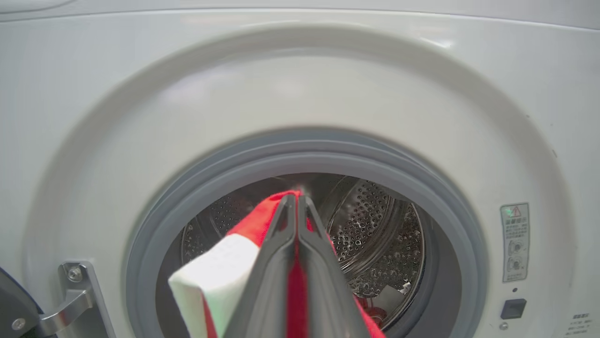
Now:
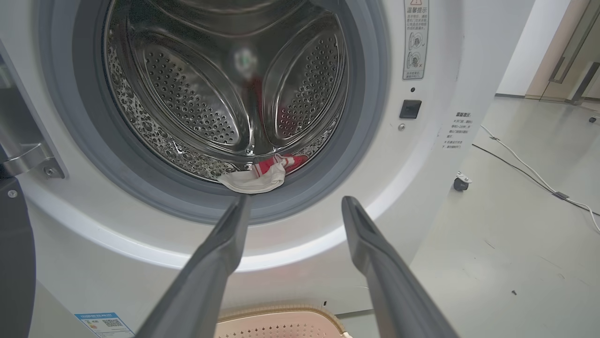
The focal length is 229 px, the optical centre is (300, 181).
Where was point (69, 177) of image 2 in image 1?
out of view
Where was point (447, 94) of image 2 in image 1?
[561, 299]
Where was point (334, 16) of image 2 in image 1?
[416, 219]
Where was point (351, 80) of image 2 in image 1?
[440, 282]
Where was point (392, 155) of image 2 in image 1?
out of view
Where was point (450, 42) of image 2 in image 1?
[558, 248]
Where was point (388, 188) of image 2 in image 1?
out of view
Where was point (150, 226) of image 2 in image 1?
out of view
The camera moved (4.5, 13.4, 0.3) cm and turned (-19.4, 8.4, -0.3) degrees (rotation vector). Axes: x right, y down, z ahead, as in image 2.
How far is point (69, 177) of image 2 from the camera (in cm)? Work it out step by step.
Same point in image 1: out of view, so can't triangulate
Depth by eye ≈ 26.1 cm
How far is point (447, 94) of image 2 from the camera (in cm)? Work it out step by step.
Same point in image 1: (561, 299)
Lens distortion: too large to triangulate
Depth by eye ≈ 25.6 cm
